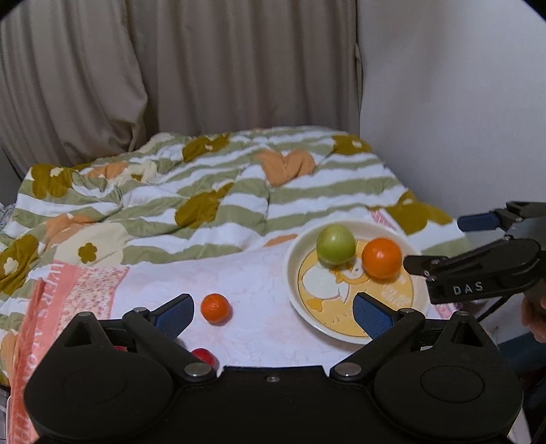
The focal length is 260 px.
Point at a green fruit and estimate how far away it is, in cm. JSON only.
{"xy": [336, 244], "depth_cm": 32.7}
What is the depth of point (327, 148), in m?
0.989
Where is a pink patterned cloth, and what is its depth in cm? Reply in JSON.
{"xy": [71, 290], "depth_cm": 33.9}
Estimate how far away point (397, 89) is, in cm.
86.1
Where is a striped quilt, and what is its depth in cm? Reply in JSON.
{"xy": [181, 198], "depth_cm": 79.0}
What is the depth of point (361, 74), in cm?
106.4
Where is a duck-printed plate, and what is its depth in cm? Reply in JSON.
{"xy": [323, 293], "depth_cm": 32.0}
